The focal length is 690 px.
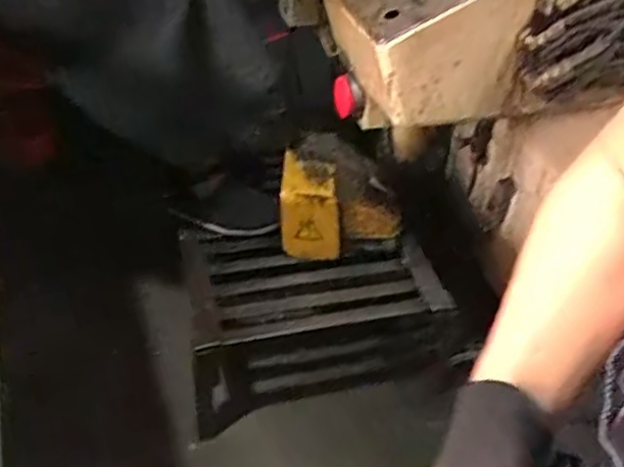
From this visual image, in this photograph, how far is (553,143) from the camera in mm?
1218

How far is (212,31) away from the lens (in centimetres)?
121.3

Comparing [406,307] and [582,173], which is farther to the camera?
[406,307]

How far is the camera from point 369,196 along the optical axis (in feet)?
4.24

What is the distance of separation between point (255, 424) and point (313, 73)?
73.3 centimetres

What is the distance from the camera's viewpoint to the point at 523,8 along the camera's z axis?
865 mm

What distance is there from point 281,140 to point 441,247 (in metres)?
0.42

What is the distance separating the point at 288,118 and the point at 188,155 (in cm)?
25.0

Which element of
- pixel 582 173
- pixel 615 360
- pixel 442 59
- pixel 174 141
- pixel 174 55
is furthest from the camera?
pixel 174 141

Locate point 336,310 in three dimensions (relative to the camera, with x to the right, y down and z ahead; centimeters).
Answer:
(4.4, 13.7, 122.3)

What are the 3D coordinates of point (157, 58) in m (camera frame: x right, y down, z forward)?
(-0.263, -0.299, 1.167)

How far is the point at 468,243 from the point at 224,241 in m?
0.52

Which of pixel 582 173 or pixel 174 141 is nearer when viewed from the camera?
pixel 582 173

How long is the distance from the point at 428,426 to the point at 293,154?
0.62 metres

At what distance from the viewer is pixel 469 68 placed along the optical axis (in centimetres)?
89.6

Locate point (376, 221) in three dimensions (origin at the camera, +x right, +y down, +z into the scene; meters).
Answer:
(0.121, -0.022, 1.296)

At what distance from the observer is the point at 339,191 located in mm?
1270

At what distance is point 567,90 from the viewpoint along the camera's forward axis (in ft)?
3.01

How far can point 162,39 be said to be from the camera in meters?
1.16

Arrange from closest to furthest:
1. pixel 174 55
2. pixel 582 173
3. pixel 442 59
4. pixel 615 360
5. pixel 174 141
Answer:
pixel 615 360, pixel 582 173, pixel 442 59, pixel 174 55, pixel 174 141

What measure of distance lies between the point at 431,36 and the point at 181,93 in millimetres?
584

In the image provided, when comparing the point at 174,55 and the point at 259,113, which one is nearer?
the point at 174,55

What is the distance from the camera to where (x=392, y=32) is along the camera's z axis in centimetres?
84.5
